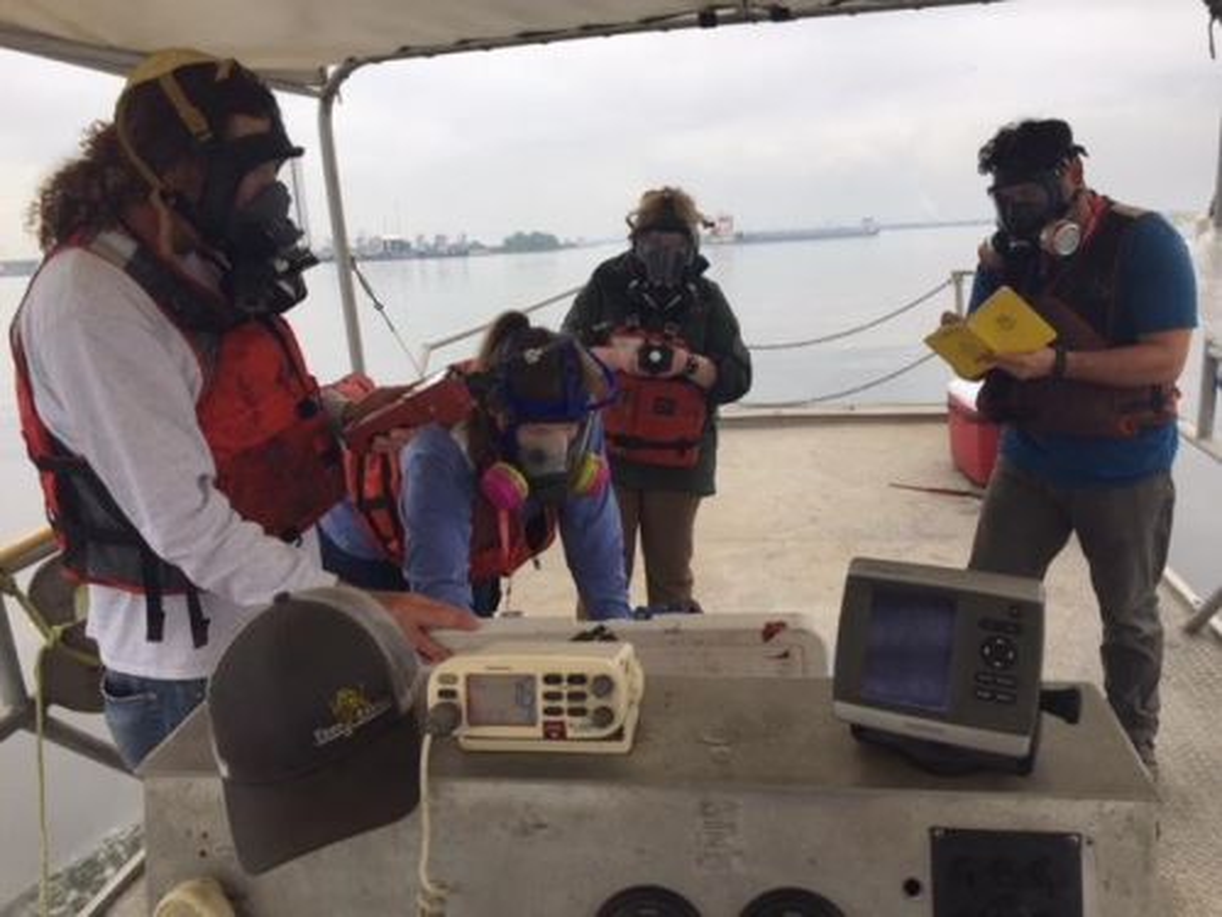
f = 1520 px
The distance from the camera to the dark trousers seen at (1110, 561) comes out to 377 centimetres.
The distance from the camera to the man in blue shirt seen at (1088, 399) comes out to 369 centimetres.
The distance from the camera to pixel (819, 783) comes out to 204 centimetres.
